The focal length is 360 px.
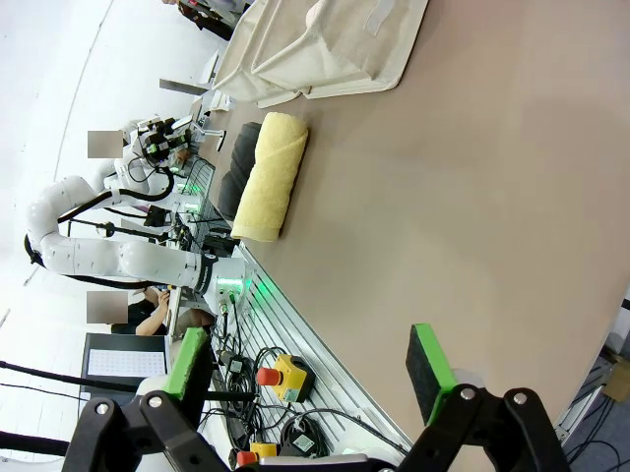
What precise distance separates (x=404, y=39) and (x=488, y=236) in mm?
274

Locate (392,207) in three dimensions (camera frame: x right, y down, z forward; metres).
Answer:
(0.081, -0.037, 0.375)

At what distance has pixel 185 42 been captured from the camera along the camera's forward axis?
14.842ft

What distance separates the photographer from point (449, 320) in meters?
0.28

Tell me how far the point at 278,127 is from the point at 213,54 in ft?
16.97

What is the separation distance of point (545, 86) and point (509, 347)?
0.21 meters

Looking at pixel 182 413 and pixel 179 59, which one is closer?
pixel 182 413

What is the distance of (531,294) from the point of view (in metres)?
0.22

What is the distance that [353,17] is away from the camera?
1.129 feet

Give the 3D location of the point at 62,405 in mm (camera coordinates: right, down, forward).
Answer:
(-2622, 1685, 2748)

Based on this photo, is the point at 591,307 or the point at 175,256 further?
the point at 175,256

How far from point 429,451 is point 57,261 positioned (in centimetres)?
100.8

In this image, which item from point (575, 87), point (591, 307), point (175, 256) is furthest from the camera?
point (175, 256)

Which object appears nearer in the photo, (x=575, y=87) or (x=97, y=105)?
(x=575, y=87)

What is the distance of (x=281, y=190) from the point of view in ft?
1.87

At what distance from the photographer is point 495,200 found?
265mm

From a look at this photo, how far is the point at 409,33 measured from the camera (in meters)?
0.38

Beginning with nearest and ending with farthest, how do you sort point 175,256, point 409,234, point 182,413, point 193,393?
point 182,413 → point 193,393 → point 409,234 → point 175,256

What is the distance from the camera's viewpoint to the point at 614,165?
178 mm

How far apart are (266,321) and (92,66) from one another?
5197 mm

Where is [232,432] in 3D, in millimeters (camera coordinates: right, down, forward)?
(-253, 573, 957)

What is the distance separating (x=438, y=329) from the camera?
0.950ft
